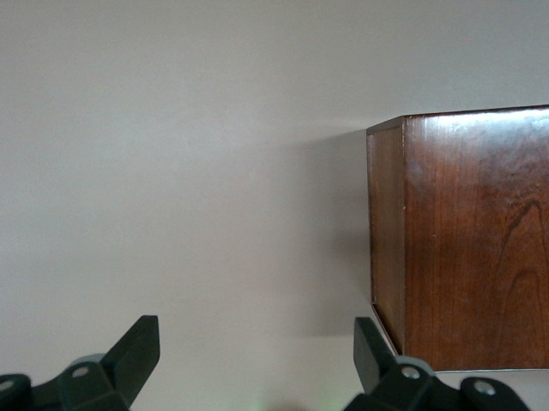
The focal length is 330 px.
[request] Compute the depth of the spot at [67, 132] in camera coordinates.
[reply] 63.8 centimeters
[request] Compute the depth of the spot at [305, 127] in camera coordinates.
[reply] 61.2 centimeters
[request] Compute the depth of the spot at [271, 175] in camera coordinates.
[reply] 62.9 centimeters
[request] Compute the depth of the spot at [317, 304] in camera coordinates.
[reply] 66.4 centimeters
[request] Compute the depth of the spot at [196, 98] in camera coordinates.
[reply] 61.5 centimeters
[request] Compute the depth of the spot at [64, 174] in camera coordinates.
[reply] 65.1 centimeters
